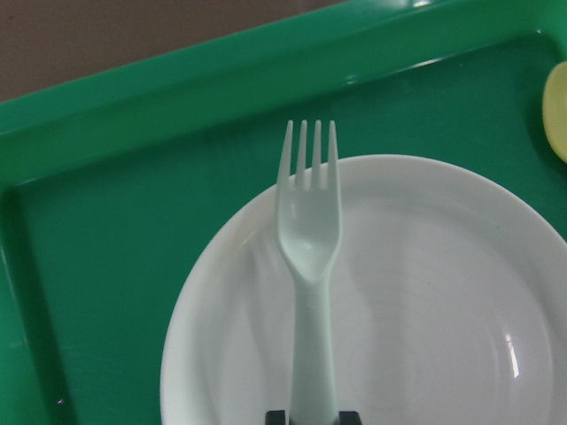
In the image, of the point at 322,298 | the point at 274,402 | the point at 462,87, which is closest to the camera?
the point at 322,298

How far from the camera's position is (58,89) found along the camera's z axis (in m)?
0.161

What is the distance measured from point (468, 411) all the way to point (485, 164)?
0.365 feet

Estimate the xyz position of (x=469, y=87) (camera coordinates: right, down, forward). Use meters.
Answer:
(0.090, -0.061, 0.199)

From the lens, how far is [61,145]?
17.4 cm

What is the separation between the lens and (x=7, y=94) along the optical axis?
197 mm

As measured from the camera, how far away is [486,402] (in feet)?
0.576

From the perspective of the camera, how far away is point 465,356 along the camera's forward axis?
0.584 ft

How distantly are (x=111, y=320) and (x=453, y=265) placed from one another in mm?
154

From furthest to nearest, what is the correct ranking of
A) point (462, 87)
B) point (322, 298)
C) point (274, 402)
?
point (462, 87) > point (274, 402) > point (322, 298)

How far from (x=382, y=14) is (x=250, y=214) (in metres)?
0.096

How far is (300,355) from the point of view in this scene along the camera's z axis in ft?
0.502

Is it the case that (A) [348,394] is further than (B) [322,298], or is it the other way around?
(A) [348,394]

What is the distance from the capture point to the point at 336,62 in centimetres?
17.7

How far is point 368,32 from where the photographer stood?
0.166 metres

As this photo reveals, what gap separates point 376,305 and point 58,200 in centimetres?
15.2

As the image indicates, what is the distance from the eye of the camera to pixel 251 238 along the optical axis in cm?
17.5

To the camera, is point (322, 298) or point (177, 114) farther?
point (177, 114)

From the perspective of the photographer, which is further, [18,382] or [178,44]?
[178,44]

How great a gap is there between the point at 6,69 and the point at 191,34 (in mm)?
91

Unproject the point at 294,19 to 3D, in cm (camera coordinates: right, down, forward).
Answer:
(0.4, -7.8, 16.4)

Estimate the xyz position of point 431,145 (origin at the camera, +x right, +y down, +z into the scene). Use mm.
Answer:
(70, -33, 195)

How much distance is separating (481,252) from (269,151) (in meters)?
0.105
